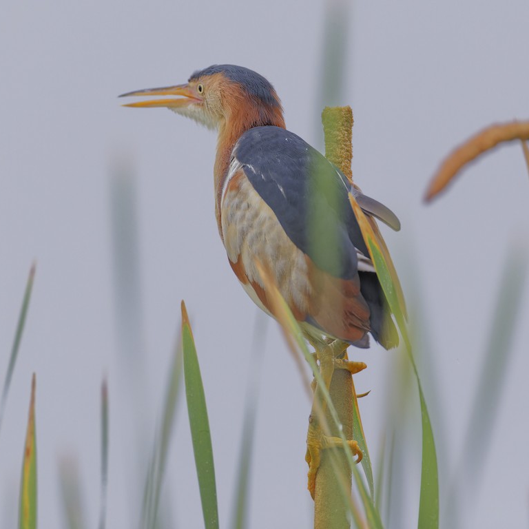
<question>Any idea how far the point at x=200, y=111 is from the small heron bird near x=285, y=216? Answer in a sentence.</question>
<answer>My estimate is 11.0 in.</answer>
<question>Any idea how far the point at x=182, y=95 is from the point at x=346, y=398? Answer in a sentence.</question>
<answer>My estimate is 21.4 in.</answer>
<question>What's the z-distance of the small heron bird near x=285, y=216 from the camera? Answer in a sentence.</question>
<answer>The depth is 35.5 in.</answer>
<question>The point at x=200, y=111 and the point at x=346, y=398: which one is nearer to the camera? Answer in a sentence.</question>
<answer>The point at x=346, y=398 is closest.</answer>
